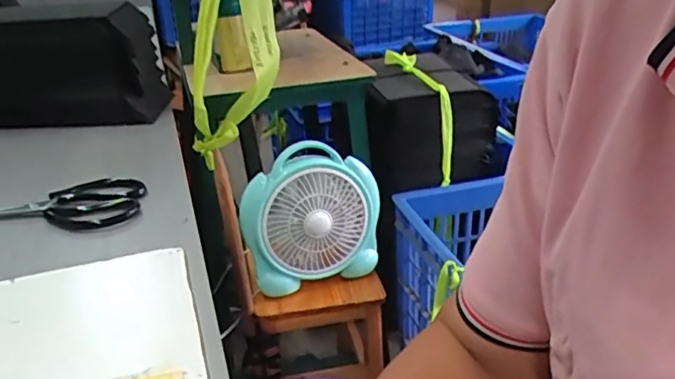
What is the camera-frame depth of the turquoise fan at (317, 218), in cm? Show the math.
Edges: (297, 142), (297, 290)
Physical size across the line of sight ~ 25.1 cm
Size in the image = 290 - 142 = 148 px
Focal length ~ 590 px
Distance = focal length * physical size / size in the image = 590 * 25.1 / 148 = 100.1 cm
